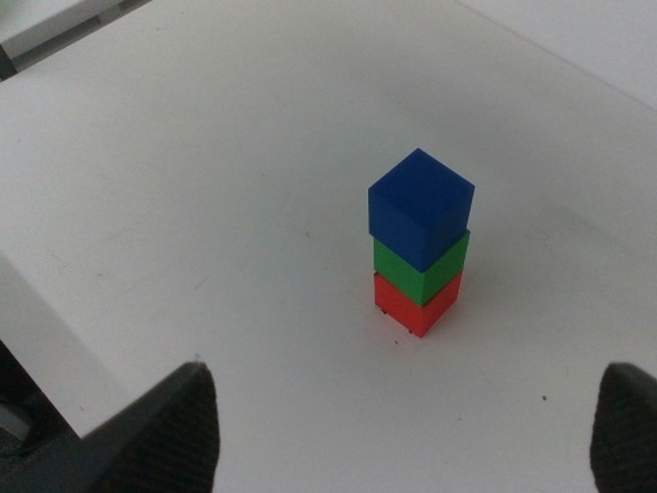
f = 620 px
The depth at the point at (95, 415) is 489 millimetres.
The distance from the camera to the point at (401, 132) is 619 millimetres.
A straight line from the point at (148, 385) to the point at (401, 132) would be 332 millimetres long.
Relative to the camera, the point at (348, 330) sits at a depth of 510 millimetres.
